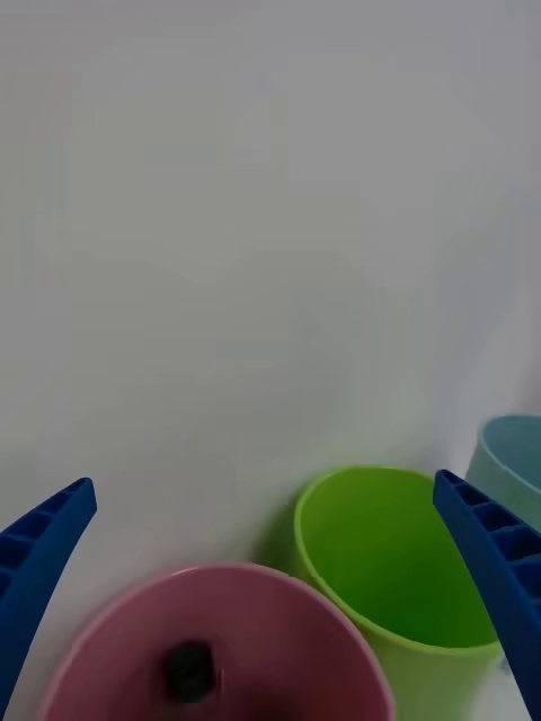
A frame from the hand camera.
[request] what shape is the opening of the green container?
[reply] round
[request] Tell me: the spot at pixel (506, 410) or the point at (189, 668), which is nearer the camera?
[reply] The point at (189, 668).
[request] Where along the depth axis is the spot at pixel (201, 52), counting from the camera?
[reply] Roughly 0.193 m.
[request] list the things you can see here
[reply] a pink cup with a small dark object in it, a green cup, a light blue cup and two blue gripper fingers.
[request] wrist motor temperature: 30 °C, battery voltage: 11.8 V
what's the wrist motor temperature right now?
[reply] the wrist motor is at 30 °c.
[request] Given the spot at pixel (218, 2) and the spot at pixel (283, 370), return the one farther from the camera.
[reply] The spot at pixel (283, 370).
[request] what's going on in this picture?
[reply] a gripper with two blue fingers is held over some colorful cups next to a plain pale surface, and one of the cups has a small dark object inside.
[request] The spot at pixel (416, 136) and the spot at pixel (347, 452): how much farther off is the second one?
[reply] Roughly 0.080 m.
